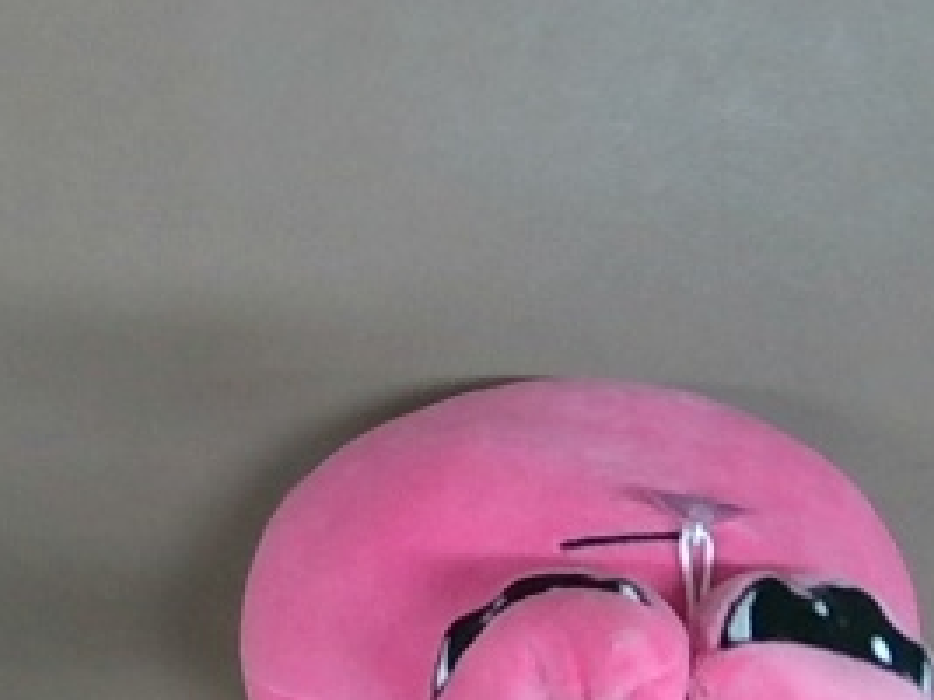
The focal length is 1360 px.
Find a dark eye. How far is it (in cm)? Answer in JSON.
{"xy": [827, 617], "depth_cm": 28.2}
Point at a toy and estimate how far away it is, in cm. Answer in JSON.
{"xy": [589, 659], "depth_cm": 26.0}
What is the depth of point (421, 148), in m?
0.426
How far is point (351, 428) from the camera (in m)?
0.443
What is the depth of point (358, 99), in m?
0.424
